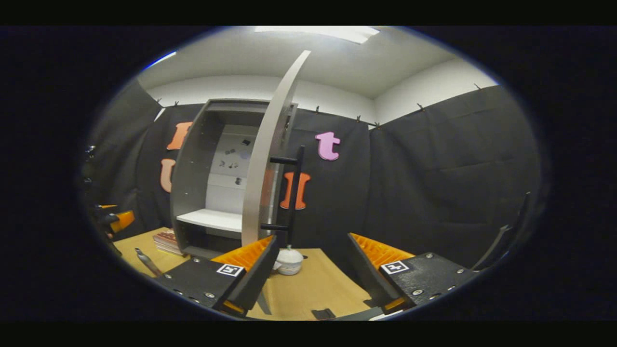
In this image, the depth of the surface at x=226, y=235 is roughly 77.8 centimetres.
As for the surface at x=220, y=161 and the surface at x=253, y=224, the farther away is the surface at x=220, y=161.
Measured from the camera, the surface at x=370, y=104 sits behind the surface at x=363, y=130 by 89.4 centimetres.
The depth of the surface at x=340, y=133 is 119.8 centimetres.
The surface at x=415, y=185 has a depth from the camera of 78.5 centimetres.
